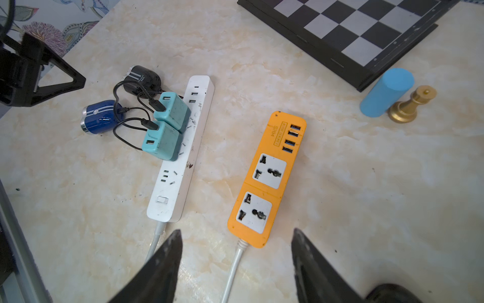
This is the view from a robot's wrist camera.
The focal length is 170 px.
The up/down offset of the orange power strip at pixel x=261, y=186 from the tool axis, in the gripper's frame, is 5cm down.
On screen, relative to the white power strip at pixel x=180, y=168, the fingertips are lower.
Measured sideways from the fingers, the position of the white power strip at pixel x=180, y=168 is 8cm to the left.
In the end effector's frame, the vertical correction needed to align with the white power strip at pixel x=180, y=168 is 5cm down.
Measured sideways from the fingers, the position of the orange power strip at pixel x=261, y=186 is 3cm to the right.
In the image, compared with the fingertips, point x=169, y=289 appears lower.
